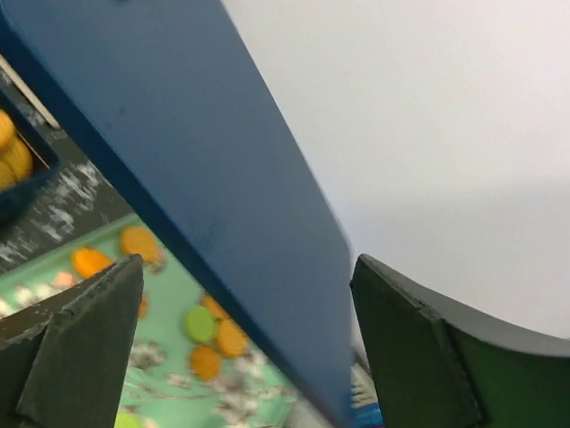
**In image coordinates where y increases downward, which object has the bigger y value: the orange cookie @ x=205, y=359 or the lid?**
the orange cookie

**Suppose the lid gets bumped rightward in the photo. Does that move it toward the centre?**
yes

**Does the orange cookie fall short of being as close to the camera as the lid?**
yes

**Looking at a transparency of this image from its reverse side, is the lid to the right or left?**
right

**With two side-by-side cameras at this spot, which would have the smaller pixel offset between views: the lid or the orange cookie?**
the orange cookie

